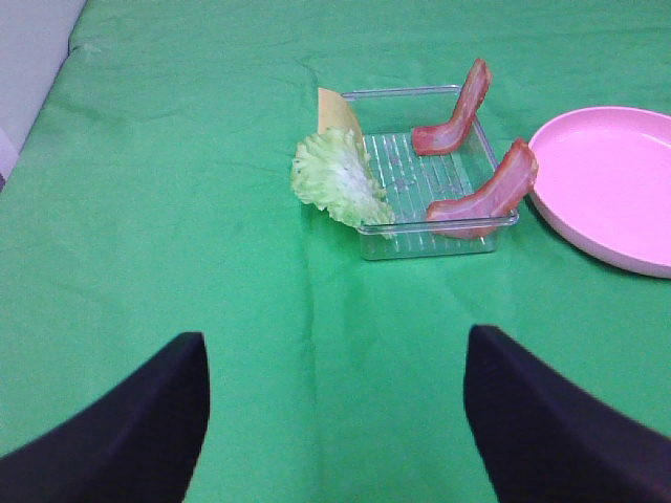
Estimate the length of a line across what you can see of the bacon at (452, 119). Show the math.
Real size ≈ 10.2 cm
Opposite edges: (421, 154), (491, 76)
Apparent size = √((491 − 421)² + (154 − 76)²) = 105 px
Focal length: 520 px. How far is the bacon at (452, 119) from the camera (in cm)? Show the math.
Depth = focal length × real size ÷ apparent size = 520 × 10.2 ÷ 105 = 50.5 cm
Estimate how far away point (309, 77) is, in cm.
64.0
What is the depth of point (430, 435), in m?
0.352
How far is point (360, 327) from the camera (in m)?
0.406
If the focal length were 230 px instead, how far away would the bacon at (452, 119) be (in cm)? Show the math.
Depth = focal length × real size ÷ apparent size = 230 × 10.2 ÷ 105 = 22.3 cm
